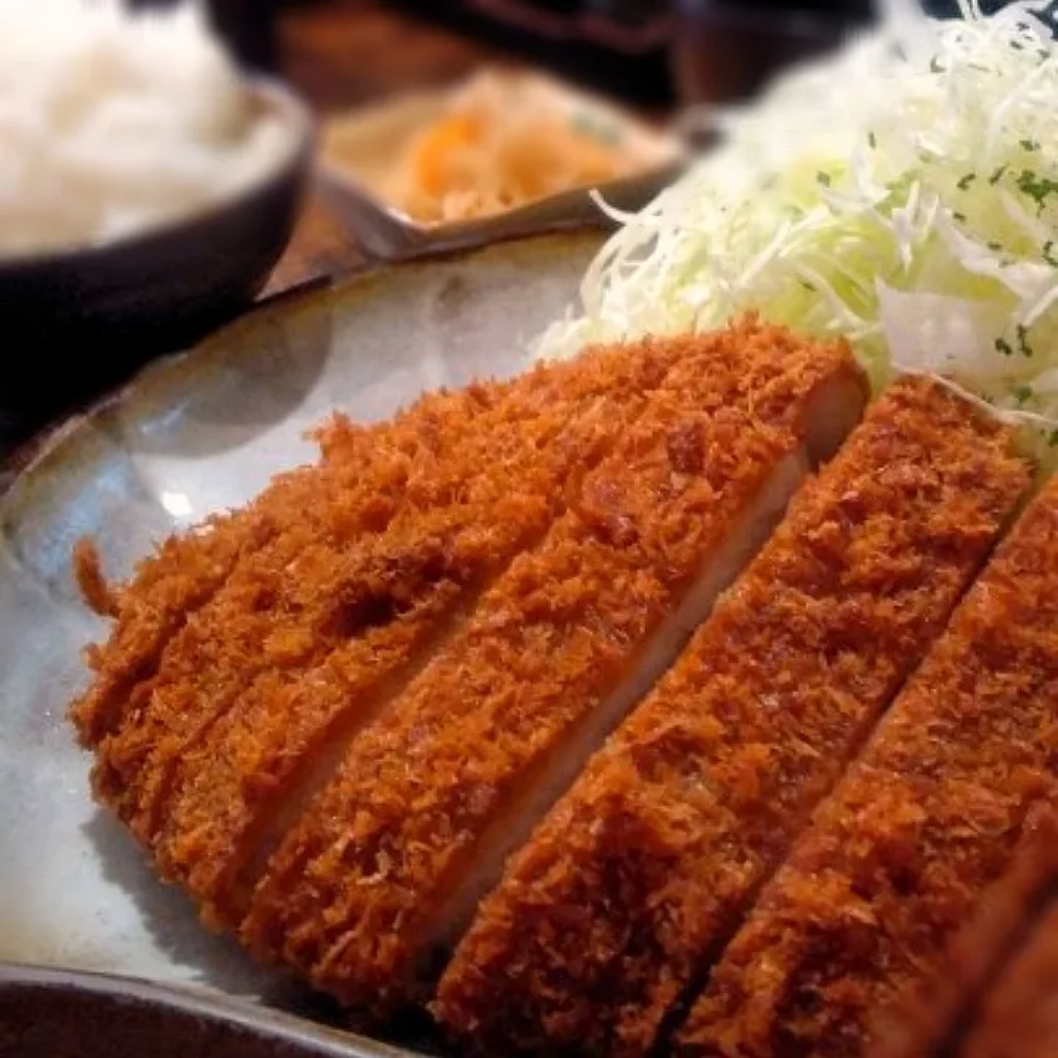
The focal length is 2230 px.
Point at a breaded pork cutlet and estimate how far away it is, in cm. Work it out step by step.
Position in the image: (548, 666)
Opposite edges: (301, 972), (813, 343)
Size in the image = sqrt((813 - 301)^2 + (972 - 343)^2) = 811 px
Real size: about 9.0 cm
Distance from the camera = focal length * real size / size in the image = 2230 * 9.0 / 811 = 24.7 cm
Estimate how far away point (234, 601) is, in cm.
26.5
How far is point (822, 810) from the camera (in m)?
0.237
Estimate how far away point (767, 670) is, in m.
0.244
